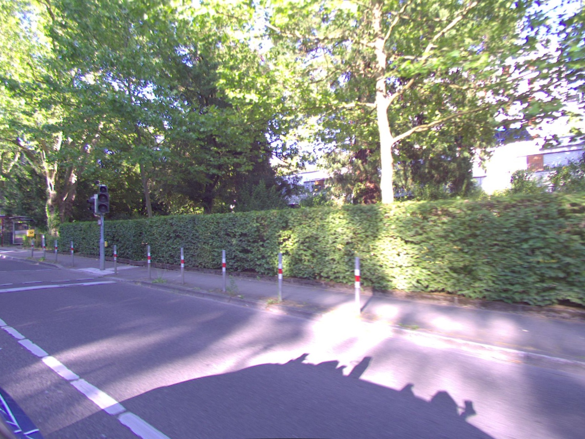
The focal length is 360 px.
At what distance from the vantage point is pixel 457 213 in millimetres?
6635

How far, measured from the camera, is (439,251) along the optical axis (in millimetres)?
6808

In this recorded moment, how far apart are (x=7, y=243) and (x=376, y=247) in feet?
115

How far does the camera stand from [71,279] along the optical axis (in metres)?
12.0

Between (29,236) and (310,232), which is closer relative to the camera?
(310,232)

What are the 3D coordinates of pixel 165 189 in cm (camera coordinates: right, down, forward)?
(-932, -213, 2673)

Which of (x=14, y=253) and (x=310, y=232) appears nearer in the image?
(x=310, y=232)

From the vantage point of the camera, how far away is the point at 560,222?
558 centimetres

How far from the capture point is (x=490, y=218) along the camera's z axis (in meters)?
7.04

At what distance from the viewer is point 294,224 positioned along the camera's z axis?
9.13 m

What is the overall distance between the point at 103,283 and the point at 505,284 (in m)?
10.6

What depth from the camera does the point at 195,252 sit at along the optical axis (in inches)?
477

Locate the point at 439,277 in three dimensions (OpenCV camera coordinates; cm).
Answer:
(274, 106, 682)

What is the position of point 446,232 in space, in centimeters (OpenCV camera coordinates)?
(283, 23, 672)

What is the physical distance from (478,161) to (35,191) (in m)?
31.9

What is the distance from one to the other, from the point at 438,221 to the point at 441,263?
2.88 ft

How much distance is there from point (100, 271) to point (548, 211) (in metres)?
14.1

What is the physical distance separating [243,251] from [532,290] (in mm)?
7359

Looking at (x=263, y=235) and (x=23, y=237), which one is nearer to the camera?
(x=263, y=235)

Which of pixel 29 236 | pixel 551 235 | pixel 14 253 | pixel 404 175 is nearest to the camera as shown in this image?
pixel 551 235

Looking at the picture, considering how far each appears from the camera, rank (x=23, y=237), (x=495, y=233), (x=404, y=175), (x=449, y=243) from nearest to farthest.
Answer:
(x=495, y=233) < (x=449, y=243) < (x=404, y=175) < (x=23, y=237)

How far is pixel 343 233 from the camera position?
8.15 m

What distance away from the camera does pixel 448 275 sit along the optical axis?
6.91 m
